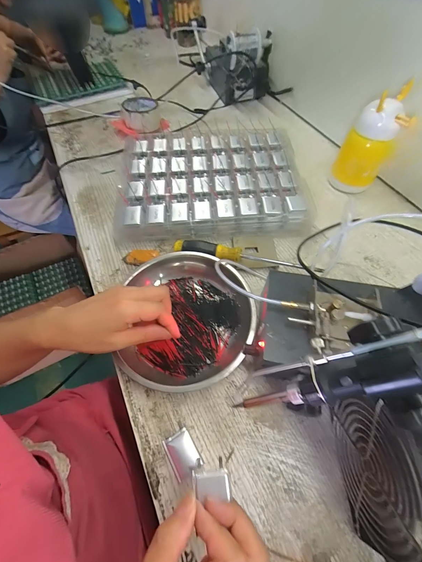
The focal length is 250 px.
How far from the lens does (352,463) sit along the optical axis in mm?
233

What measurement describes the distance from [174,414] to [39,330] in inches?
6.80

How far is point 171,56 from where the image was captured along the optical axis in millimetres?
769

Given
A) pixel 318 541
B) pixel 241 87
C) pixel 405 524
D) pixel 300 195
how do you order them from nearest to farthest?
pixel 405 524 < pixel 318 541 < pixel 300 195 < pixel 241 87

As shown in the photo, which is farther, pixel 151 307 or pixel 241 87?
pixel 241 87

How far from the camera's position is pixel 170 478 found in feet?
0.842

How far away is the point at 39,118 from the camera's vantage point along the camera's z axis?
638 mm

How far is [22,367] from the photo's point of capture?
0.289m

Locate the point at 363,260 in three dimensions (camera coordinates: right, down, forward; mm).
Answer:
(241, -32, 392)

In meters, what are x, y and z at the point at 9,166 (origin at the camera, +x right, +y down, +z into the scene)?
(-0.562, -0.320, 0.685)

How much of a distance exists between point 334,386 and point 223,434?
0.167 meters

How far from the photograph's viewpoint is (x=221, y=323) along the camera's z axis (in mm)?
337

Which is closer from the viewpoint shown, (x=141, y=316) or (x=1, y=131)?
(x=141, y=316)

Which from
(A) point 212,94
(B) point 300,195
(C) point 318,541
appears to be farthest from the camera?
(A) point 212,94

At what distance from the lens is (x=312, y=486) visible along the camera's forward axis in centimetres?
25.1

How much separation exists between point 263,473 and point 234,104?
2.463 ft

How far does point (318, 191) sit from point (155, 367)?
41.1 cm

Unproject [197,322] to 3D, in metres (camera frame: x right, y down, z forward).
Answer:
(-0.019, 0.057, 0.336)

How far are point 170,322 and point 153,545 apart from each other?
0.168 meters

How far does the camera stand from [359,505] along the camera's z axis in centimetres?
22.2

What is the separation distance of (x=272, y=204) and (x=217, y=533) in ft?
1.267

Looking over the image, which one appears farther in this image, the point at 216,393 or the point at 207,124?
the point at 207,124

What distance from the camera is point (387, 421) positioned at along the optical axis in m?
0.191
